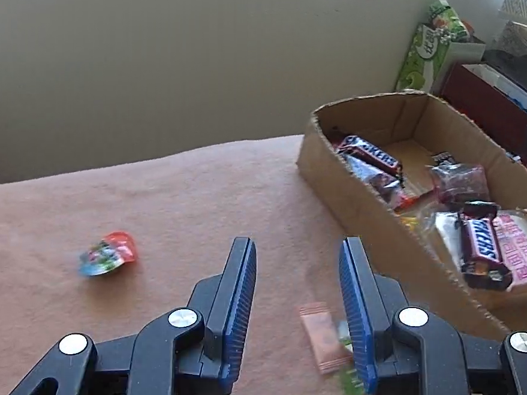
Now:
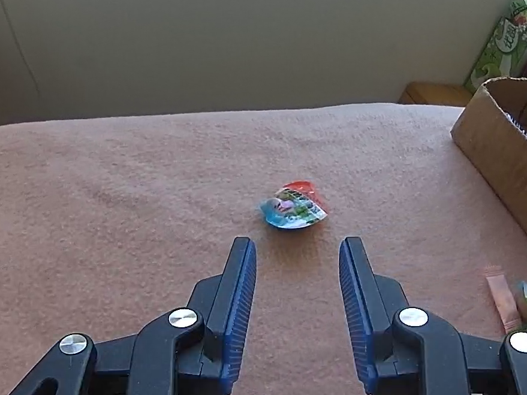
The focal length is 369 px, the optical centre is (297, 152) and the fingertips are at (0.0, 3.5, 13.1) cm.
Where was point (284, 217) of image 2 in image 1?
[90, 266]
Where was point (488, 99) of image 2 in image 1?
[314, 129]
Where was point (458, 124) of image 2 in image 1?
[300, 156]
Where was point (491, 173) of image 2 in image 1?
[333, 203]
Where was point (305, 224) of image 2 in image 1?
[104, 271]
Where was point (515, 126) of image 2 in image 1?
[344, 154]
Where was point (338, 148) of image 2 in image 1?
[166, 195]
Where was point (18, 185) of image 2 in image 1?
out of view
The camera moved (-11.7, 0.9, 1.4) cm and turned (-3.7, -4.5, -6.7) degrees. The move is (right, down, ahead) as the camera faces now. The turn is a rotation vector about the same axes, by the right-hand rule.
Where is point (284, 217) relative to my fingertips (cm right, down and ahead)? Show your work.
In image 1: (90, 266)
Lens distortion: too large to triangulate
Depth ≈ 20.4 cm
Right of the camera = (x - centre x) * depth / focal length = (284 - 297) * 20.4 / 369 = -0.7 cm
Down from the camera = (y - centre y) * depth / focal length = (217 - 152) * 20.4 / 369 = 3.6 cm
From the fingertips = (right, down, depth) - fingertips = (-0.7, 3.6, 20.4) - (0.0, 3.5, 13.1) = (-0.7, 0.1, 7.3) cm
Between the fingers? no
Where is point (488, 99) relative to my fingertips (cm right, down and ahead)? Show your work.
In image 1: (314, 129)
Lens distortion: too large to triangulate
Depth ≈ 27.0 cm
Right of the camera ≈ 15.6 cm
Down from the camera ≈ -4.4 cm
From the fingertips = (right, down, depth) - fingertips = (15.6, -4.4, 27.0) - (0.0, 3.5, 13.1) = (15.6, -7.9, 13.9) cm
Between the fingers? no
